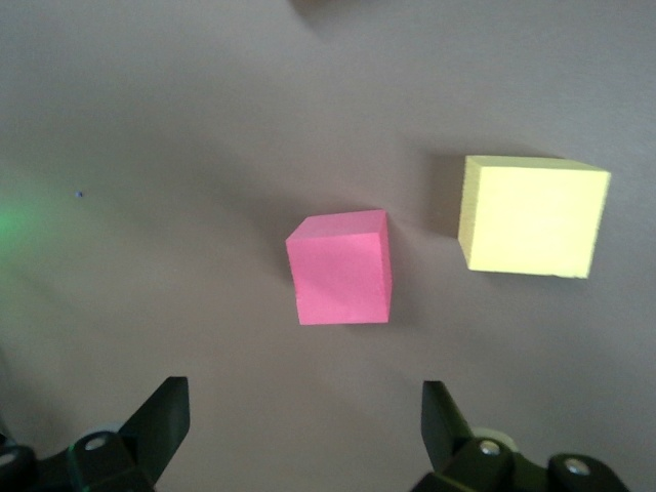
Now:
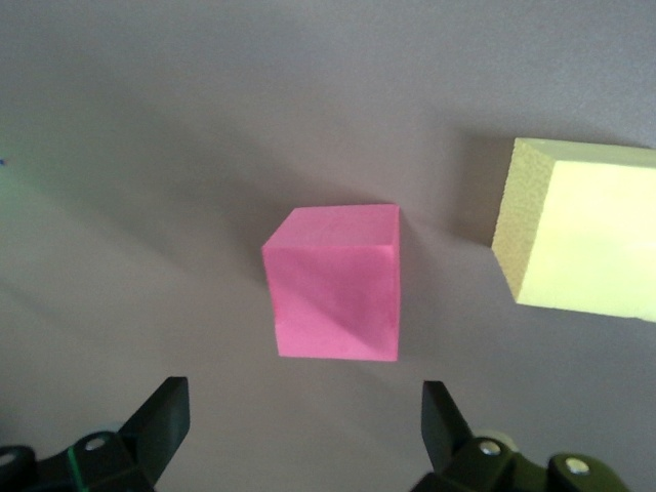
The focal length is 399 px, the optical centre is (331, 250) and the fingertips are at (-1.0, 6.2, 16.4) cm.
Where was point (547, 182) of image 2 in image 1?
[478, 182]
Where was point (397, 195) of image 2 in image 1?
[383, 202]
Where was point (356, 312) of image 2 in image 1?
[356, 285]
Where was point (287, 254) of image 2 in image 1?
[303, 245]
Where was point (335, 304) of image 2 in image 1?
[340, 281]
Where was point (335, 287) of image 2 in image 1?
[340, 267]
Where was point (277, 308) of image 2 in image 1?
[297, 286]
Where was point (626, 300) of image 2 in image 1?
[546, 263]
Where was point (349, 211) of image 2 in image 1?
[348, 216]
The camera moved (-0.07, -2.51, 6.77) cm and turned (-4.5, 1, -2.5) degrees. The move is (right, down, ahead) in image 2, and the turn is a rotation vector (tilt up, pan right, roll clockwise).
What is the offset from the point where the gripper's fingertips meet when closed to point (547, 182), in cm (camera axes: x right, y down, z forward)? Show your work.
Match in image 1: (478, 182)
Lens distortion: small
Without the rotation = (478, 182) rotated by (4.5, -1, 2.5) degrees = (476, 156)
Disparity in x = 476 - 547 = -71 px
Pixels from centre = 476 - 331 = 145 px
Depth = (focal length * move right - pixels from centre * move ahead) / disparity = (399 * (-0.07) - 145 * 6.77) / (-71) = (-27.93 - 981.65) / (-71) = -1009.58 / (-71) = 14.2 cm
Right of the camera = (x - centre x) * depth / focal length = (547 - 331) * 14.2 / 399 = 7.7 cm
Down from the camera = (y - centre y) * depth / focal length = (182 - 250) * 14.2 / 399 = -2.4 cm
Offset = (right, down, depth) - fingertips = (7.7, -2.4, 14.2) - (-1.0, 6.2, 16.4) = (8.7, -8.6, -2.2) cm
Between the fingers? no
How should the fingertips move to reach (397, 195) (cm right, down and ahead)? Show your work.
Match in image 1: (383, 202)
Lens distortion: small
Without the rotation = (383, 202) rotated by (4.5, -1, 2.5) degrees = (379, 172)
Disparity in y = 172 - 195 = -23 px
Pixels from centre = 172 - 250 = -78 px
Depth = (focal length * move down - pixels from centre * move ahead) / disparity = (399 * (-2.51) - (-78) * 6.77) / (-23) = (-1001.49 - (-528.06)) / (-23) = -473.43 / (-23) = 20.6 cm
Right of the camera = (x - centre x) * depth / focal length = (397 - 331) * 20.6 / 399 = 3.4 cm
Down from the camera = (y - centre y) * depth / focal length = (195 - 250) * 20.6 / 399 = -2.8 cm
Offset = (right, down, depth) - fingertips = (3.4, -2.8, 20.6) - (-1.0, 6.2, 16.4) = (4.4, -9.0, 4.2) cm
Between the fingers? no
